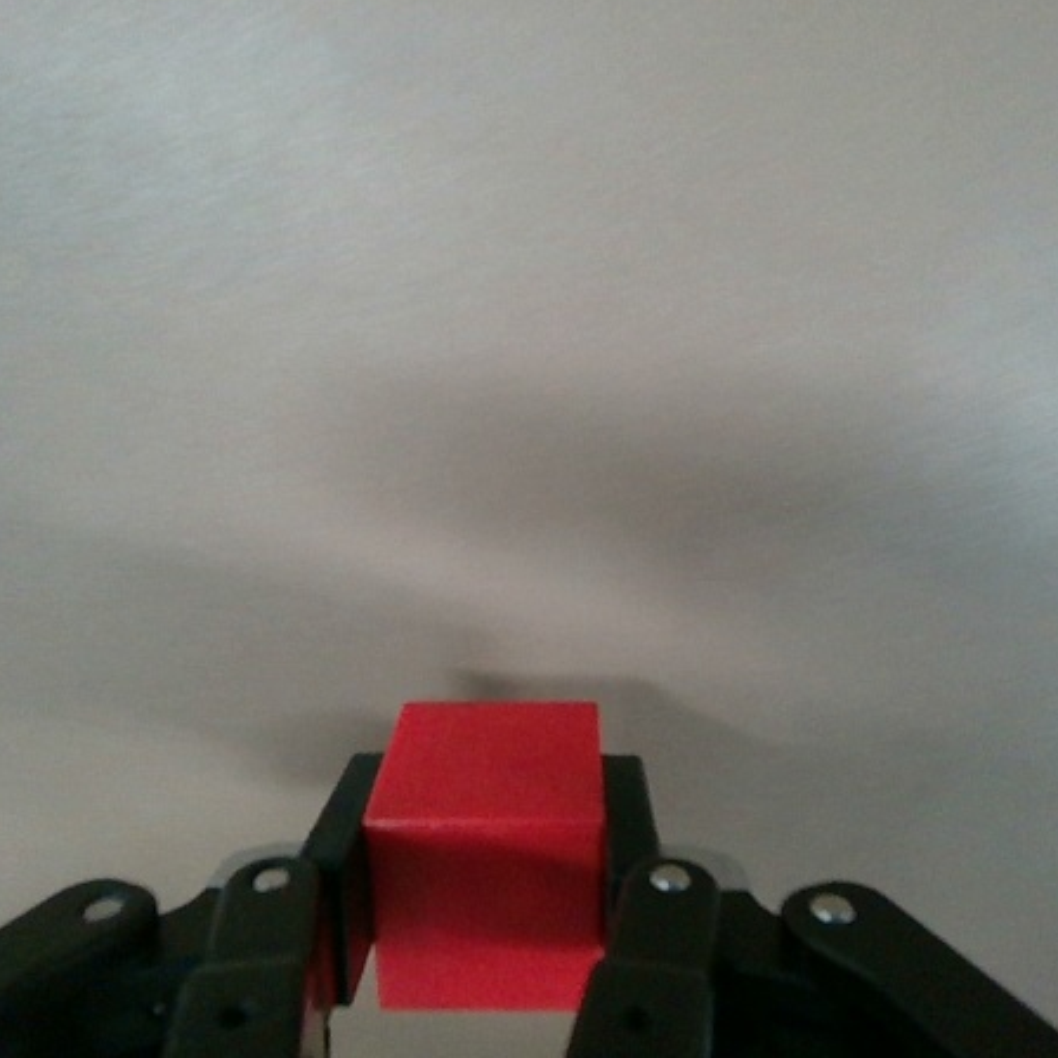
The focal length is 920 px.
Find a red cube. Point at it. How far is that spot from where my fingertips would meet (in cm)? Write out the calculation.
Where the fingertips would meet: at (495, 847), depth ≈ 16.4 cm
Red cube: at (485, 823), depth ≈ 12.8 cm
Forward = object depth - fingertip depth = 12.8 - 16.4 = -3.6 cm
Right of the fingertips ≈ 0.1 cm
Down from the fingertips ≈ -1.7 cm
Distance = √(forward² + right² + down²) = √((-3.6)² + 0.1² + (-1.7)²) = 4.0 cm
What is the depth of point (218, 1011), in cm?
8.6
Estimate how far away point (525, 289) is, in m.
0.16
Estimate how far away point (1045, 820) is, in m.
0.17
